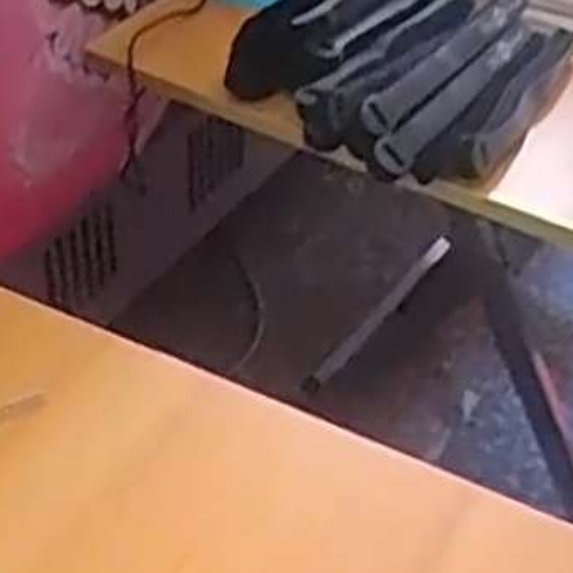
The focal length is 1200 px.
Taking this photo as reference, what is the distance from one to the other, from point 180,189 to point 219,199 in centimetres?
4.6

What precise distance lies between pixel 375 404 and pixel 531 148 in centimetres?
42.3

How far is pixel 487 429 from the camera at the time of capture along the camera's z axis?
137.7cm

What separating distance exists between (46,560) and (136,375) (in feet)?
0.39

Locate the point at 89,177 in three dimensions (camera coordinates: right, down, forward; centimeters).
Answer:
(-19.0, -10.5, 114.6)

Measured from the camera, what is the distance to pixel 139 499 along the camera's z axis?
0.56 metres

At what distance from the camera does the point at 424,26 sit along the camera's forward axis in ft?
3.00

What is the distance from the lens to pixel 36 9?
0.93 metres

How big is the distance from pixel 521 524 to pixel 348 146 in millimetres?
367

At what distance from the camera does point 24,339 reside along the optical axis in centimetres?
63.0

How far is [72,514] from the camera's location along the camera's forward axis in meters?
0.56

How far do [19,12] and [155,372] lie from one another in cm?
39.9

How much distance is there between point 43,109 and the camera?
98.8cm

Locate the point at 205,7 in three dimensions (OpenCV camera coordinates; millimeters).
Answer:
(-70, -241, 1042)

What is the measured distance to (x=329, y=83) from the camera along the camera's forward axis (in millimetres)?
846

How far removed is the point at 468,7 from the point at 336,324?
0.90m

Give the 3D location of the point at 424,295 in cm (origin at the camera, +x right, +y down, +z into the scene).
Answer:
(15.6, 1.1, 140.6)

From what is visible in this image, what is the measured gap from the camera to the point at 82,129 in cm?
106.4
